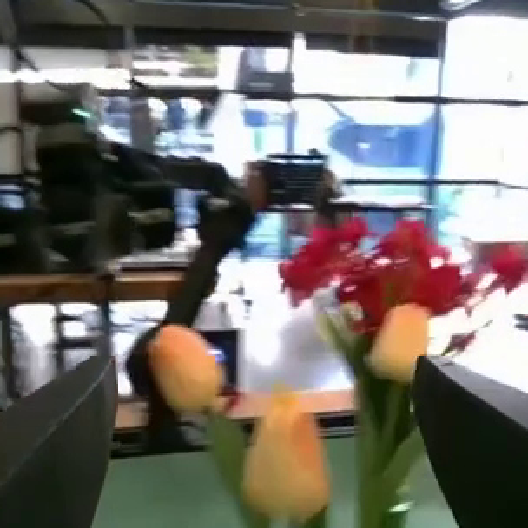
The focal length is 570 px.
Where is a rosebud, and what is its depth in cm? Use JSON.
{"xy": [184, 365], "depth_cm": 29.3}
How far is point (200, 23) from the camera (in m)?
4.452
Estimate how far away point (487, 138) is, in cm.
469.1
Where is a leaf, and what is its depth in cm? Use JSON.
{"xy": [226, 435], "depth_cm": 31.0}
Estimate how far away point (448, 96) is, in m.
4.642
